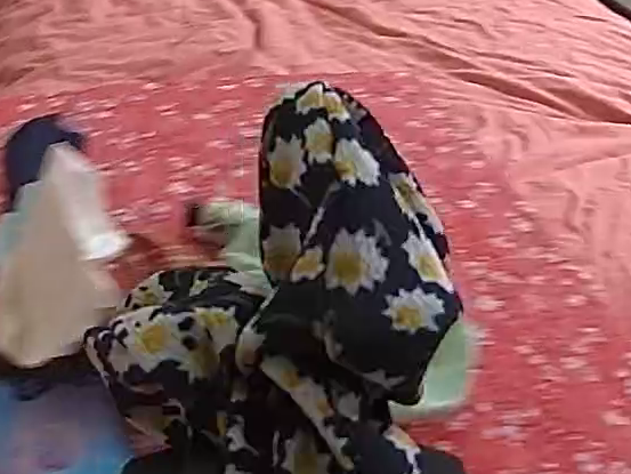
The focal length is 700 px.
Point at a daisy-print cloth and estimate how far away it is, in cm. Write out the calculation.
Location: (323, 320)
Endpoints: (161, 436), (449, 264)
Size in the image = √((449 − 161)² + (436 − 264)²) = 335 px
Actual size ≈ 4.9 cm
Distance = focal length × actual size / size in the image = 700 × 4.9 / 335 = 10.2 cm
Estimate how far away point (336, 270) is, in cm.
9.7
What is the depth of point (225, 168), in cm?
43.2
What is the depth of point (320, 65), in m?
1.14
